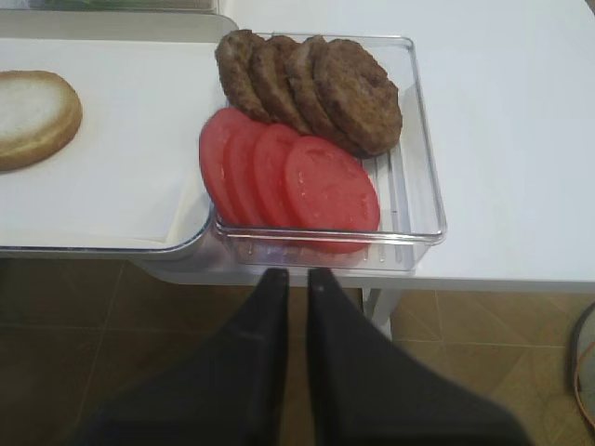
### Estimate the true distance between the tomato slices at (x=290, y=181) and the surface at (x=77, y=70).
[A] 15.8 inches [B] 10.0 inches
B

### Looking at this photo, what's the depth of the surface at (x=166, y=363)?
[A] 41.6 inches [B] 78.2 inches
A

### What's the camera depth reading for the tomato slices at (x=290, y=181)?
[A] 10.8 inches [B] 22.7 inches
A

### Farther one, the surface at (x=77, y=70) or the surface at (x=140, y=229)?
[A] the surface at (x=77, y=70) [B] the surface at (x=140, y=229)
A

